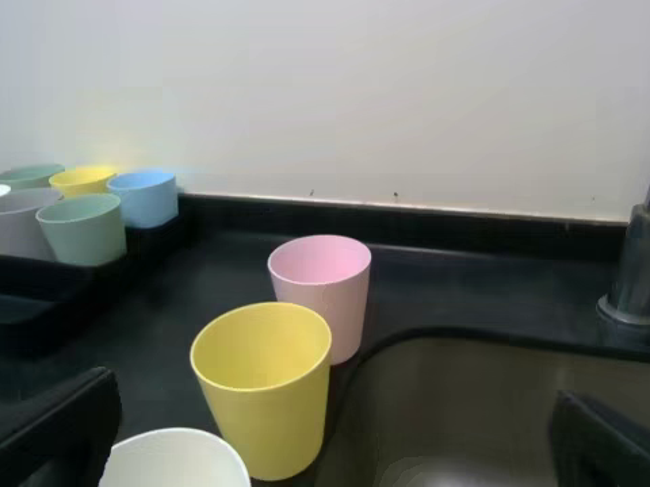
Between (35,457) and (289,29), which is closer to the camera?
(35,457)

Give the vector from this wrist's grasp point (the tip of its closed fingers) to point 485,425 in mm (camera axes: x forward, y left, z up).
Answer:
(203, -108, -96)

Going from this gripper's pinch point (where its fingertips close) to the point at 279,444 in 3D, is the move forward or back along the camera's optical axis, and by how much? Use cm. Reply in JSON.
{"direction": "forward", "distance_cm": 15.0}

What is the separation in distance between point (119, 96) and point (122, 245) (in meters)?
0.205

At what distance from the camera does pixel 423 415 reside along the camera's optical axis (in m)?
0.311

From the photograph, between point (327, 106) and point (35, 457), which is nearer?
point (35, 457)

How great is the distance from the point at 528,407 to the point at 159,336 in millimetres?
308

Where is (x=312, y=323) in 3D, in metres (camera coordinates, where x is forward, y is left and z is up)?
(0.276, 0.008, -0.050)

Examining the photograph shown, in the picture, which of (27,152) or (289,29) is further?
(27,152)

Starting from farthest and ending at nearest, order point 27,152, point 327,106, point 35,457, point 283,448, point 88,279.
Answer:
point 27,152, point 327,106, point 88,279, point 283,448, point 35,457

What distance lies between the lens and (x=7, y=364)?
372 mm

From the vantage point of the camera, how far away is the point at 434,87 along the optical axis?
0.462 metres

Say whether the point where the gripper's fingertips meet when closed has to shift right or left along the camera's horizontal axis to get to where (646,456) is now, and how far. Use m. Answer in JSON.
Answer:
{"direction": "right", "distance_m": 0.047}

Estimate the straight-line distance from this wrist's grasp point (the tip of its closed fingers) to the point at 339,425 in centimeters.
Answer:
22.4

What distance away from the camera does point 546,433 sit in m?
0.292

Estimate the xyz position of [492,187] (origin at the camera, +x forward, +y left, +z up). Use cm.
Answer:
(49.1, -18.8, 6.3)

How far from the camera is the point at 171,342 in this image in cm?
38.7

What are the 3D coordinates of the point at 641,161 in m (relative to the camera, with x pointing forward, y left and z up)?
(0.440, -0.323, 0.084)

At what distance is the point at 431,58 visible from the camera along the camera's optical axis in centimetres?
45.0

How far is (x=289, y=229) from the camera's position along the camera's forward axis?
0.559 m

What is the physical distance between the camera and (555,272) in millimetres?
458

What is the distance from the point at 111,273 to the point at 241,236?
168 millimetres

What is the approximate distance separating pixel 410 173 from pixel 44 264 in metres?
0.397

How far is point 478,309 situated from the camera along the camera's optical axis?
0.411m

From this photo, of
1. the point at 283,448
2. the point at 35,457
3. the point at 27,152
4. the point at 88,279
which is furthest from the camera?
the point at 27,152

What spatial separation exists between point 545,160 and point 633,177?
0.293 feet

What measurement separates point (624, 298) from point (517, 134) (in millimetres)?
192
